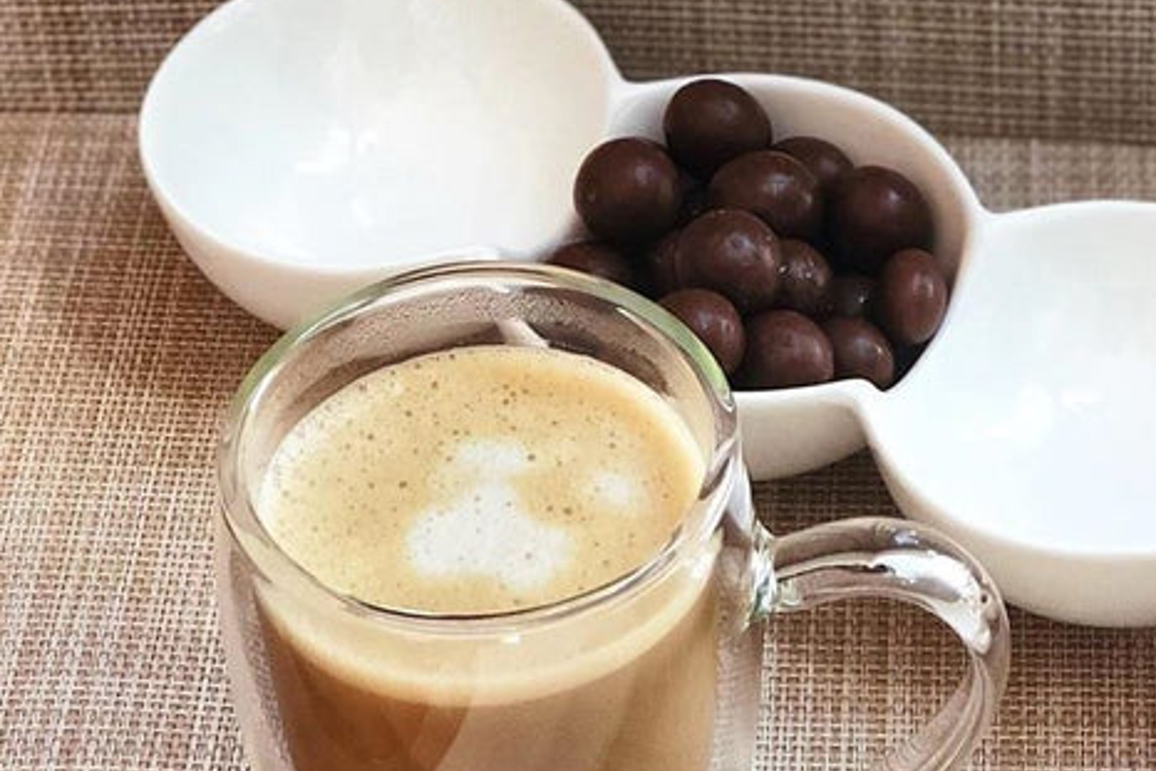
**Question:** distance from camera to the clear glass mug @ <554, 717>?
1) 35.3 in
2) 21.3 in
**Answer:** 2

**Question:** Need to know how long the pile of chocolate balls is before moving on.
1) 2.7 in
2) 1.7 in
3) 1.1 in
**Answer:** 1

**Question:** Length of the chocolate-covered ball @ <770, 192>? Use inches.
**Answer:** 0.8 in

